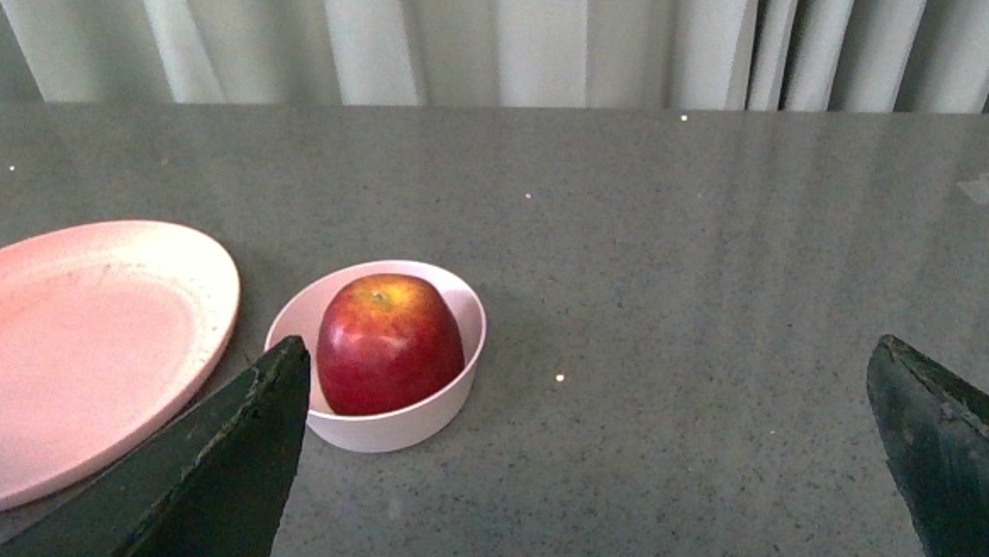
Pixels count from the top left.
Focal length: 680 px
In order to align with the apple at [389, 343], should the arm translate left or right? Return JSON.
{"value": "left"}

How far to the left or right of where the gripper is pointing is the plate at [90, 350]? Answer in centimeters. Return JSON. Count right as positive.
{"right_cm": -29.1}

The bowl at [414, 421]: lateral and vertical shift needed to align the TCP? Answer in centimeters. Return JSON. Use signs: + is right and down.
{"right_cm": -7.0, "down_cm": 20.5}

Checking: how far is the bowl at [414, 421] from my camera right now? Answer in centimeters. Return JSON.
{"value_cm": 35.2}

